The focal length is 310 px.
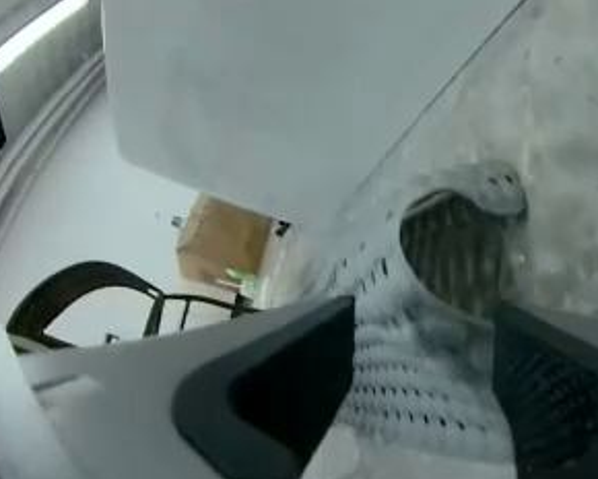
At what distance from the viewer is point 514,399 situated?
74mm

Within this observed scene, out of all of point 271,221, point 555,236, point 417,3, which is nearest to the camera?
point 555,236

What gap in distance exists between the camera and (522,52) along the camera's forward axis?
23.6cm

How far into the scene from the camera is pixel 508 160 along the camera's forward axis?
0.242 meters

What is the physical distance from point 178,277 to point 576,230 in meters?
3.296

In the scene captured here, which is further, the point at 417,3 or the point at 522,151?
the point at 417,3

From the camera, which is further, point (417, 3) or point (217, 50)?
point (217, 50)

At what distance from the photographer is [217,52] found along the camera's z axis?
0.459 metres

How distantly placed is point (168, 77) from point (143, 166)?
0.361 m

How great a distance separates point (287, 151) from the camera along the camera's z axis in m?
0.644

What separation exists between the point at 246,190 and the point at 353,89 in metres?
0.438

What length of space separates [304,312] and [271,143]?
58.1cm

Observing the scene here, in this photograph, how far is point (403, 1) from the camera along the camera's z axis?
0.304 metres

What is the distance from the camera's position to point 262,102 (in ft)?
1.758

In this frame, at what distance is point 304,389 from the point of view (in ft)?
0.276

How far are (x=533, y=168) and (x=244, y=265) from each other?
2540 mm

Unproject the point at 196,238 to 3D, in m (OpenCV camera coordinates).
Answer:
(-0.796, 0.007, 2.607)

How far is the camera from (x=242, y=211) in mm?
2768

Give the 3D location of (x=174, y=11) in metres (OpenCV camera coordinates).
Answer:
(-0.215, -0.317, 0.409)

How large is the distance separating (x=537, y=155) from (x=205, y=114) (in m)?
0.582

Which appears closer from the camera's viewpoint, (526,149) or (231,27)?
(526,149)

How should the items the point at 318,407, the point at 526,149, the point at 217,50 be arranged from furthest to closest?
the point at 217,50, the point at 526,149, the point at 318,407

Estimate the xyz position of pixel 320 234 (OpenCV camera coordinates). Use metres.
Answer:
(0.062, -0.014, 0.953)
